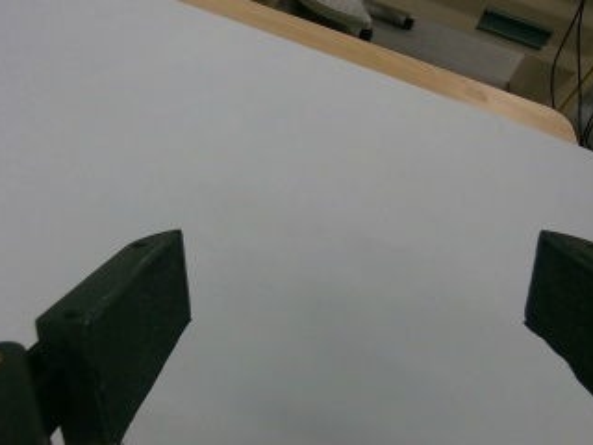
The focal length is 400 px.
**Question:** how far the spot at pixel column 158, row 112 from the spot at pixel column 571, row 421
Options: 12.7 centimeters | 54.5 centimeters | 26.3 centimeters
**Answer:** 26.3 centimeters

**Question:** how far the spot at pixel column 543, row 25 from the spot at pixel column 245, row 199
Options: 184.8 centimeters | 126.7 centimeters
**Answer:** 126.7 centimeters

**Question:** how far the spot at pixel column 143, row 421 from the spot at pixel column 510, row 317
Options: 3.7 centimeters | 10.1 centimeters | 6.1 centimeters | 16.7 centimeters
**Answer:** 16.7 centimeters

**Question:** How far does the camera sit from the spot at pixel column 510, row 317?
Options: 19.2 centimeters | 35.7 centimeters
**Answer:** 19.2 centimeters

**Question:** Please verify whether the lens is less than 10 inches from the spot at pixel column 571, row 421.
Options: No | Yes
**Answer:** Yes

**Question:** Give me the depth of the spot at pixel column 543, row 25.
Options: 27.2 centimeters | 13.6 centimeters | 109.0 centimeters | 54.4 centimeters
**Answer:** 109.0 centimeters

